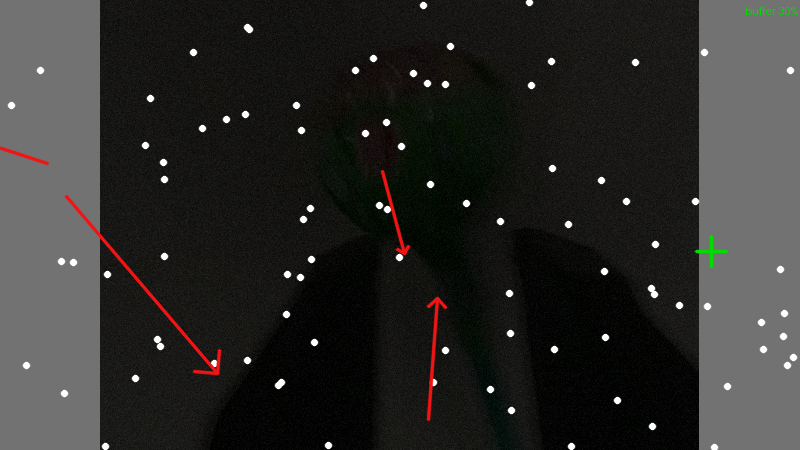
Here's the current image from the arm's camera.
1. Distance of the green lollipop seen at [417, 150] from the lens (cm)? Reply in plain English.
Measured from the camera, the green lollipop seen at [417, 150] is 9.2 cm away.
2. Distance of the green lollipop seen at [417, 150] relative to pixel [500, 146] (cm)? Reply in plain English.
The direct distance between pixel [500, 146] and the green lollipop seen at [417, 150] works out to 1.3 cm.
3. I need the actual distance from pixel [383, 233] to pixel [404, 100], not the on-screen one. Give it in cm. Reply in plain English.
Measured point to point, pixel [383, 233] and pixel [404, 100] are 1.9 cm apart.
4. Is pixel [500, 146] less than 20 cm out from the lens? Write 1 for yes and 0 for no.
1
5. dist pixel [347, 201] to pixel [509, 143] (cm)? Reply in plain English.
The distance of pixel [347, 201] from pixel [509, 143] is about 2.5 cm.
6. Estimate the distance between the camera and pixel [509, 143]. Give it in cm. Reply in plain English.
The range from the camera to pixel [509, 143] is 10.0 cm.
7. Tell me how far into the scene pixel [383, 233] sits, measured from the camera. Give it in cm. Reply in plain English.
Looking through the camera, pixel [383, 233] is about 9.8 cm away.
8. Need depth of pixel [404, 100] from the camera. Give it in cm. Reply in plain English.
The distance between the lens and pixel [404, 100] is 9.1 cm.
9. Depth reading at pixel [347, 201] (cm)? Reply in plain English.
Pixel [347, 201] lies at roughly 9.7 cm from the camera.
